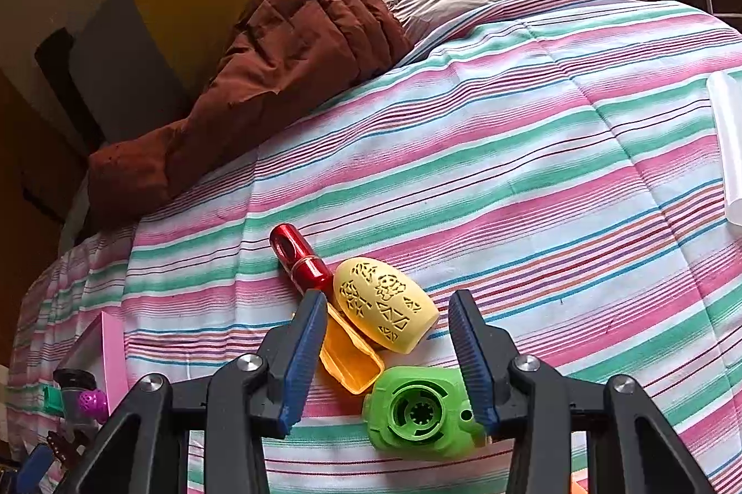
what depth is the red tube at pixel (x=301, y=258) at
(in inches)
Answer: 9.1 in, roughly.
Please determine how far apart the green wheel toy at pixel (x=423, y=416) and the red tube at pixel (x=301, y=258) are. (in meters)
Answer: That's roughly 0.135 m.
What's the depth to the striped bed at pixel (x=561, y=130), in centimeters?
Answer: I'd say 24.0 cm.
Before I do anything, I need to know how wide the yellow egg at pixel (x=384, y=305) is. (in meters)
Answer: 0.044 m wide.
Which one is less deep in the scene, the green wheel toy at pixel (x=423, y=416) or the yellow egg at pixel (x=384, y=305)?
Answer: The closer one is the green wheel toy.
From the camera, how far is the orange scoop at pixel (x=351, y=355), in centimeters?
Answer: It's roughly 18.6 cm from the lens.
